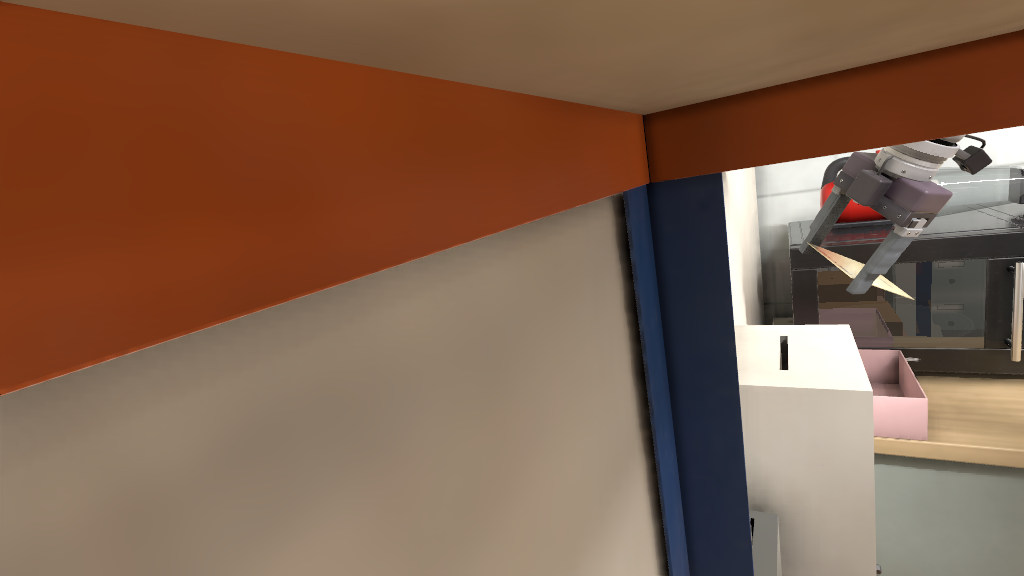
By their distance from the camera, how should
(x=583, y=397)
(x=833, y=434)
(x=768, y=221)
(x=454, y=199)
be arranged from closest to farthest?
(x=454, y=199), (x=583, y=397), (x=833, y=434), (x=768, y=221)

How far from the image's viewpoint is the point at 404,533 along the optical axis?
0.10 metres

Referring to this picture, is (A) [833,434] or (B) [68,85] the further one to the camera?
(A) [833,434]

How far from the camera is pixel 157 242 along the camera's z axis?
0.05 m

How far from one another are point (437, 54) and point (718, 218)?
0.19 metres

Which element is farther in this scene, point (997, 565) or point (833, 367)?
point (997, 565)

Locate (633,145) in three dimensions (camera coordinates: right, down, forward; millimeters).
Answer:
(56, -65, 221)

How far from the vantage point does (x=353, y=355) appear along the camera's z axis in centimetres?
8.7

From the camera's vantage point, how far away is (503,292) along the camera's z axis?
0.439ft

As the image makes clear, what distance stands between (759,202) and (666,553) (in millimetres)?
1245

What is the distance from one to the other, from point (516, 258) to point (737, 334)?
47.0cm

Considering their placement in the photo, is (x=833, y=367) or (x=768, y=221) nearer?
(x=833, y=367)

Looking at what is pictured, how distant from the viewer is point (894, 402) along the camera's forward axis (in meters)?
0.74

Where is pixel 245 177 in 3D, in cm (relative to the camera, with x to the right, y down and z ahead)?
(-3.4, -1.4, 6.1)

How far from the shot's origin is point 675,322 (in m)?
0.26

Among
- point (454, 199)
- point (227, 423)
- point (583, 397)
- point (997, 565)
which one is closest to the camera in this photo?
point (227, 423)

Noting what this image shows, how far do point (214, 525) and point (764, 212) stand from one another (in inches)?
57.42

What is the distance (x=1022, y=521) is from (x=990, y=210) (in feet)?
1.98

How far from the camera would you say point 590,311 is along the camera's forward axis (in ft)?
0.63

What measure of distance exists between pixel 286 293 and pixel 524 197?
74 mm

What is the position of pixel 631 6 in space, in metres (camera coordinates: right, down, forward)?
(0.018, -0.042, 0.072)

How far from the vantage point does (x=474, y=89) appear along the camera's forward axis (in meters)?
0.11

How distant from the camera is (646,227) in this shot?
24.4cm
